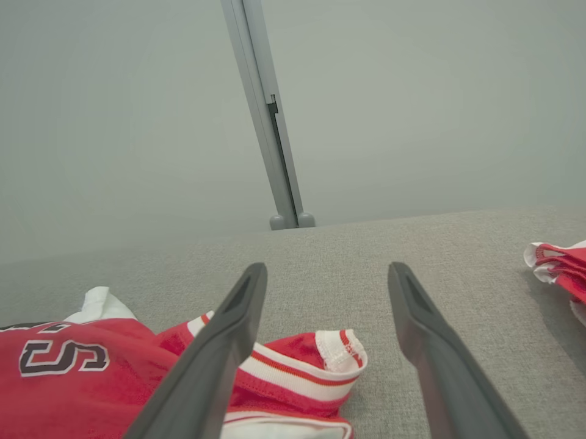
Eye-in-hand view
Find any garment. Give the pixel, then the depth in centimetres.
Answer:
column 85, row 378, 18.0 centimetres
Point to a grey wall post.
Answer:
column 267, row 122
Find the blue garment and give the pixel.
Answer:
I don't see a blue garment.
